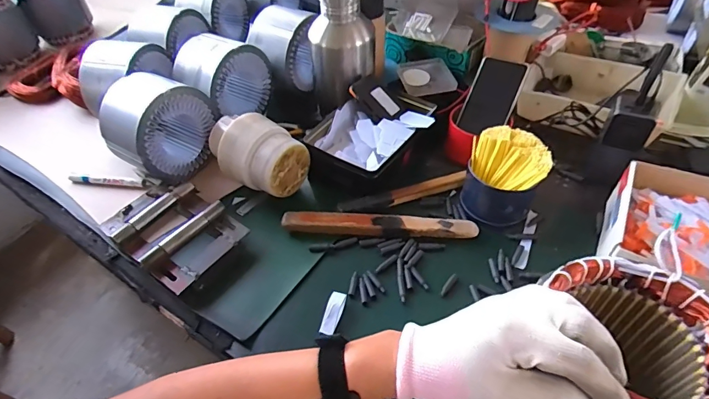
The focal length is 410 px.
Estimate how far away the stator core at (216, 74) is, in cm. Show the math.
Opposite edges: (172, 74), (271, 74)
Actual span across the line of sight ≈ 18.4 cm
Span in pixels = 271 - 172 = 99 px
Depth = focal length × actual span / span in pixels = 410 × 18.4 / 99 = 76.2 cm
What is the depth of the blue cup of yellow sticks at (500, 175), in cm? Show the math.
Opposite edges: (518, 128), (494, 226)
Actual span across the line of sight ≈ 14.6 cm
Span in pixels = √((518 - 494)² + (226 - 128)²) = 101 px
Depth = focal length × actual span / span in pixels = 410 × 14.6 / 101 = 59.3 cm
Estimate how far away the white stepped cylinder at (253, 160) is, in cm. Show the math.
Opposite edges: (212, 127), (302, 183)
Actual span across the line of sight ≈ 16.8 cm
Span in pixels = √((302 - 212)² + (183 - 127)²) = 106 px
Depth = focal length × actual span / span in pixels = 410 × 16.8 / 106 = 65.0 cm
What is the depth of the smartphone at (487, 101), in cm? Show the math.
Opposite edges: (508, 61), (475, 135)
Actual span across the line of sight ≈ 13.5 cm
Span in pixels = √((508 - 475)² + (135 - 61)²) = 81 px
Depth = focal length × actual span / span in pixels = 410 × 13.5 / 81 = 68.3 cm
